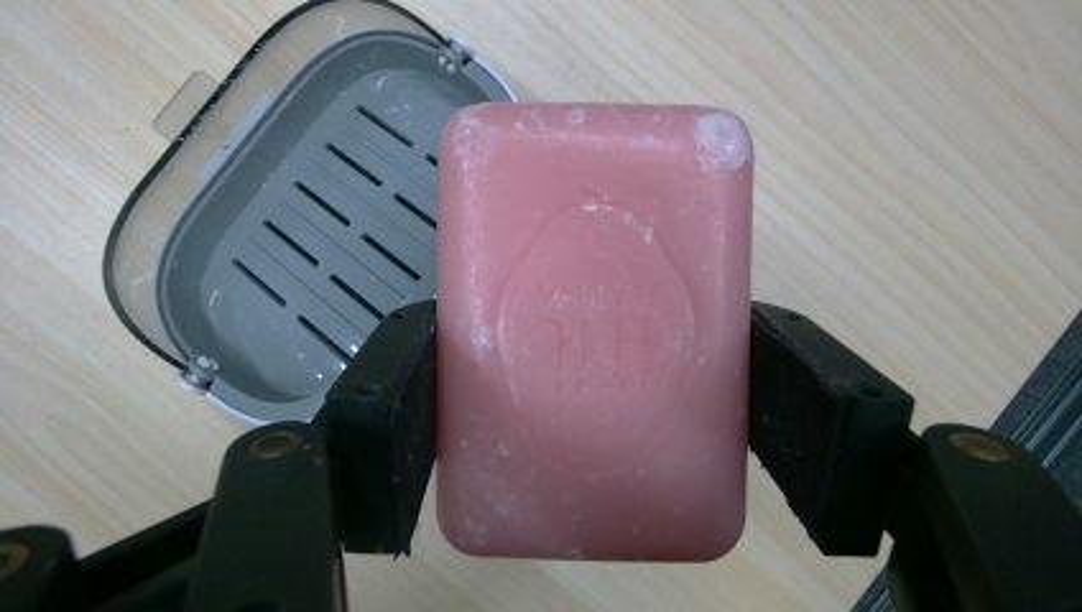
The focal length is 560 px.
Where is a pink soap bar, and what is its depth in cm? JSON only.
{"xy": [595, 294], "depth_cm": 8.7}
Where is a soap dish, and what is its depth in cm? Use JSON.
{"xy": [271, 246], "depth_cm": 18.2}
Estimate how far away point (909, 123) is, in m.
0.232
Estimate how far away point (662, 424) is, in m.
0.087
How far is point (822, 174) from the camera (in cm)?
22.9
